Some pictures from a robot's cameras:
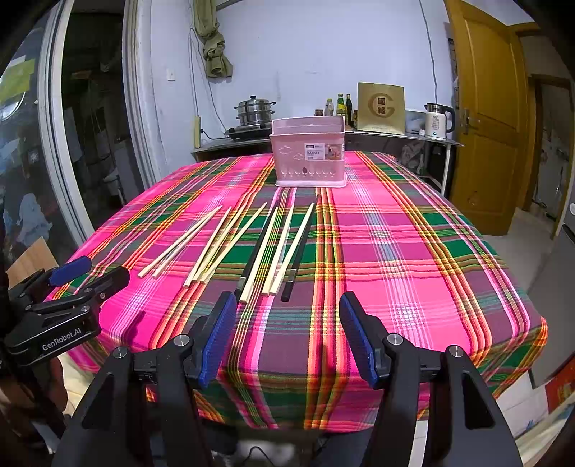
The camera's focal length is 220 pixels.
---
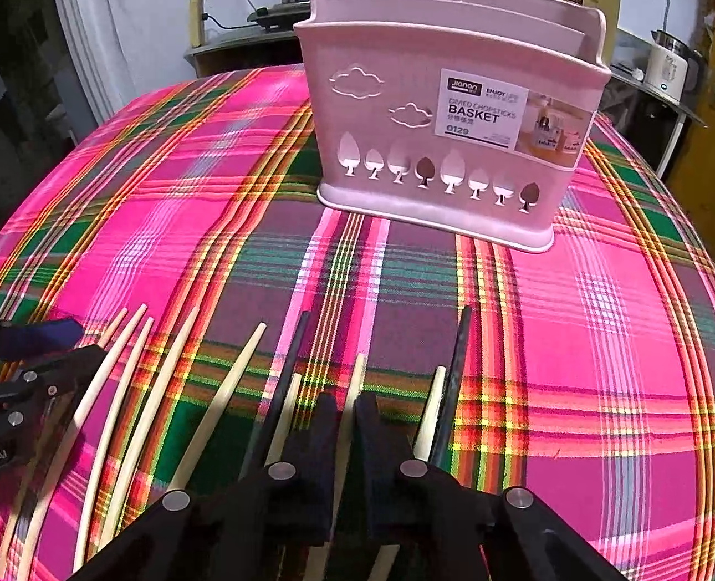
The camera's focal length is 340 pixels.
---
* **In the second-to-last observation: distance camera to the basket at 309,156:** 40 centimetres
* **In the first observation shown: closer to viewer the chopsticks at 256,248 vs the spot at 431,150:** the chopsticks at 256,248
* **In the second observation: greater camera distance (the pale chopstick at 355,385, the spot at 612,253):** the spot at 612,253
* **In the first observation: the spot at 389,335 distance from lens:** 8 centimetres
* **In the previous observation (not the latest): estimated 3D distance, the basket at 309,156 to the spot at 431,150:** 149 centimetres
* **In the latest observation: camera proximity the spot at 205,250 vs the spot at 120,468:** the spot at 120,468
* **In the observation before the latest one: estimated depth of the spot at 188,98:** 121 centimetres
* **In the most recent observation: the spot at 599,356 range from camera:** 13 centimetres
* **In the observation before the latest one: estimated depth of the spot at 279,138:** 40 centimetres
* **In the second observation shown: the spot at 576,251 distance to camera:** 17 centimetres
